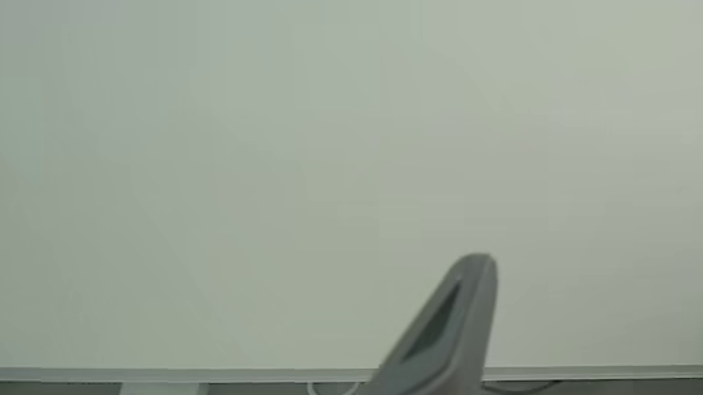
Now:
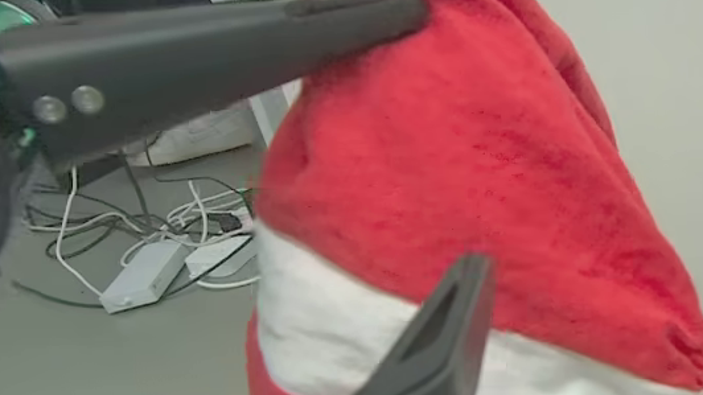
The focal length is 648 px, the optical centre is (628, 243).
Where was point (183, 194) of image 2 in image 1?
out of view
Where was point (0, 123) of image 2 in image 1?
moved
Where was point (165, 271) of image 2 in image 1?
out of view
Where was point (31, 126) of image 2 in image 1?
moved
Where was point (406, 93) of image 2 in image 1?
out of view
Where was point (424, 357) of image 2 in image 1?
on the gripper
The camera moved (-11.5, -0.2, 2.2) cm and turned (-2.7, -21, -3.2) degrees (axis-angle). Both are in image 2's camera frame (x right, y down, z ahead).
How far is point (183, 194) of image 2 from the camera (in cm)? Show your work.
Same point in image 1: out of view, so can't triangulate
Depth by eye ≈ 142.2 cm
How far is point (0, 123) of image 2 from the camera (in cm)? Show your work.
Same point in image 1: it moved, so can't triangulate
Depth by eye ≈ 9.8 cm
